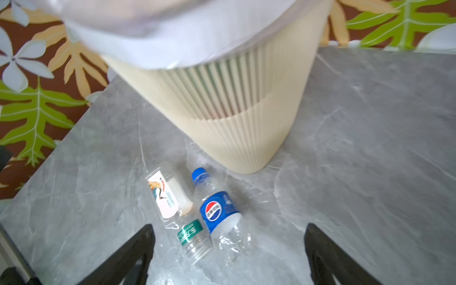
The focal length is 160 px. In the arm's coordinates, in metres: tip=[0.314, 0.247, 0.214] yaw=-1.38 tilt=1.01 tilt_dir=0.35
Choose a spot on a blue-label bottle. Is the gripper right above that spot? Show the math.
Blue-label bottle: at (218, 212)
Spot straight below the gripper: (256, 237)
Error right in the picture ~ -0.049 m
Error up in the picture ~ 0.031 m
Picture right, in the arm's axes = (cos(yaw), sin(yaw)) = (cos(-1.38), sin(-1.38)) = (0.190, -0.982)
Picture up, in the arm's axes = (-sin(yaw), cos(yaw)) = (0.982, 0.190)
Move = error right * picture right + error up * picture up = -0.049 * (0.190, -0.982) + 0.031 * (0.982, 0.190) = (0.021, 0.054) m
New position = tip + move = (0.314, 0.247) + (0.021, 0.054) = (0.335, 0.301) m
Length of the move = sqrt(0.021**2 + 0.054**2) = 0.058 m
Lined up (within 0.02 m)? 0.058 >= 0.02, so no
